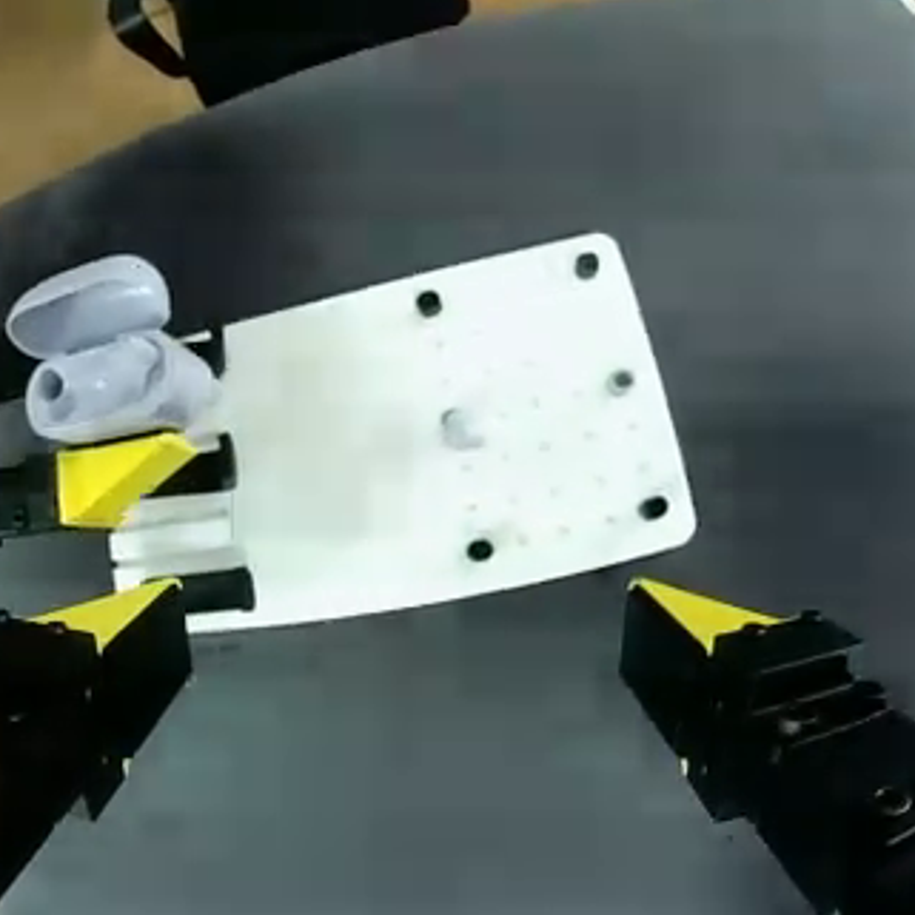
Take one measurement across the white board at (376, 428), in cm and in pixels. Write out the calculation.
Actual size: about 15.8 cm
Opposite edges: (344, 297), (420, 604)
Size in pixels = sqrt((420 - 344)^2 + (604 - 297)^2) = 316 px
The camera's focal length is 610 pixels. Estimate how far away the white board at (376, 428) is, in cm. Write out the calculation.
Distance = focal length * actual size / size in pixels = 610 * 15.8 / 316 = 30.5 cm
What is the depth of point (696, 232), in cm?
29.6
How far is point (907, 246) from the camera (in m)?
0.272
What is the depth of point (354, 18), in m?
0.840
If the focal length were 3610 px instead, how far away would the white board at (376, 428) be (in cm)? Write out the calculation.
Distance = focal length * actual size / size in pixels = 3610 * 15.8 / 316 = 180.5 cm
